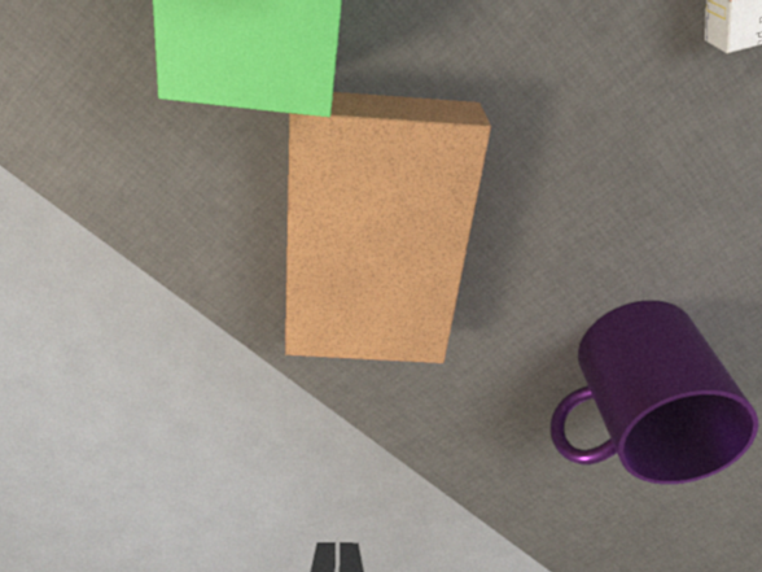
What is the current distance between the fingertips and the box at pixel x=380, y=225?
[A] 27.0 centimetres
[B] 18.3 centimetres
[A]
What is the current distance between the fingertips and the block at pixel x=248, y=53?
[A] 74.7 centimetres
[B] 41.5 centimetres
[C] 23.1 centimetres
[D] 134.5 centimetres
[C]
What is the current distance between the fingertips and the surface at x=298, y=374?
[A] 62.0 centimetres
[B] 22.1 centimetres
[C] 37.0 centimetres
[C]
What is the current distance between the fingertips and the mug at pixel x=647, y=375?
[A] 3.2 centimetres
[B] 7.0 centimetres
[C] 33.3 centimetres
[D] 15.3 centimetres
[C]
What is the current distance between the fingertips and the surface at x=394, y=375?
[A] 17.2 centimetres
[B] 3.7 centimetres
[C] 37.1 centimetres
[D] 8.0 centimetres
[C]
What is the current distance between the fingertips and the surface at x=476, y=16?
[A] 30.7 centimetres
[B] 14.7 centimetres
[A]
